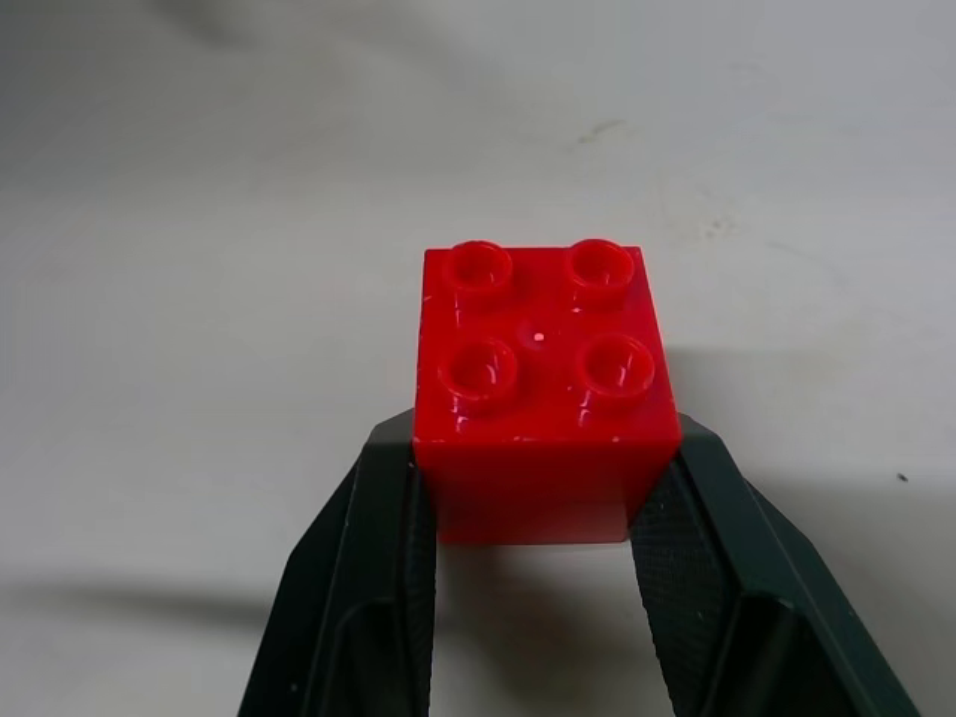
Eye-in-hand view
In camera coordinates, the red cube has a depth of 6.9 centimeters.
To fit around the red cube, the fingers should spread 3.2 centimeters.
